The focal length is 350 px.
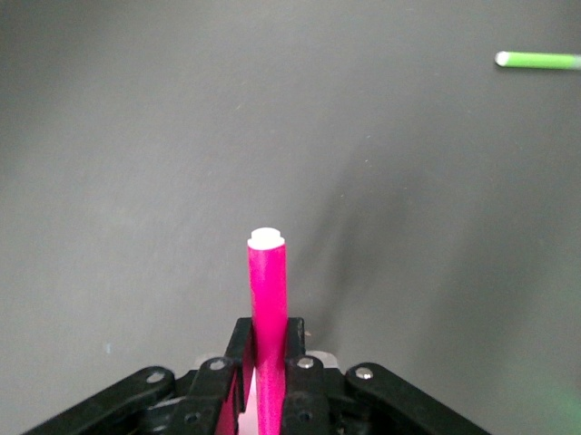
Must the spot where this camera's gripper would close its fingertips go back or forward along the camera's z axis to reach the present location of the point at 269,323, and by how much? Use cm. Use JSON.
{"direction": "back", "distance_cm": 2.3}

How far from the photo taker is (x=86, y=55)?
360mm

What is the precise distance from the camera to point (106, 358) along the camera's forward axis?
0.365 meters

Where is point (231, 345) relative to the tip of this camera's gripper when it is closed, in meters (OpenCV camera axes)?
(-0.014, -0.014, -0.029)

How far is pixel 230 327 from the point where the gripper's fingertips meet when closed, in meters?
0.234

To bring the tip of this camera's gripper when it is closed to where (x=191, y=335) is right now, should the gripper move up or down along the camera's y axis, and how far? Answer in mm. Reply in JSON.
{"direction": "down", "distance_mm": 61}

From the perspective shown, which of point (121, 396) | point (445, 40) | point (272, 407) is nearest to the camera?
point (121, 396)

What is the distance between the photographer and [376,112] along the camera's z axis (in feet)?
1.336

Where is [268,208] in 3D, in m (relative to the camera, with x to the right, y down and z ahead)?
(-0.028, -0.014, 0.390)

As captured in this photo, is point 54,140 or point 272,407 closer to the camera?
point 272,407

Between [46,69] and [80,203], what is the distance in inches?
5.51

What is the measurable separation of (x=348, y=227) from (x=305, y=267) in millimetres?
67

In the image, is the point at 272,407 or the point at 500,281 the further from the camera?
the point at 500,281

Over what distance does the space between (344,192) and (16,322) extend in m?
0.367

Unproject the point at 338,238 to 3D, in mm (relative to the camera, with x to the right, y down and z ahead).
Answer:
(51, 20, 402)

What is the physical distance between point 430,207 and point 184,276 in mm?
293

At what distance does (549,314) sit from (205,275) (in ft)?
1.408

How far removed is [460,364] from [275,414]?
358 millimetres

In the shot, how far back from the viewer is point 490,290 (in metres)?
0.430

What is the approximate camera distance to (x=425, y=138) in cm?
41.7

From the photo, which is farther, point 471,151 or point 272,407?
point 471,151

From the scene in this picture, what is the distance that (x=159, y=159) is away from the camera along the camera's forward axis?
0.372 meters

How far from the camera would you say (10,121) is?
350mm

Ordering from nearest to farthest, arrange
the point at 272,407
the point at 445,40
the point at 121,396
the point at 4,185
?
the point at 121,396, the point at 272,407, the point at 4,185, the point at 445,40

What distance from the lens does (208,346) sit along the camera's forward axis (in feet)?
1.248

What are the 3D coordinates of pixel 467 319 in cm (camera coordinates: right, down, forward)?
(21.3, 12.0, 42.6)

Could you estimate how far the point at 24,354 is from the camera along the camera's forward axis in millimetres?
353
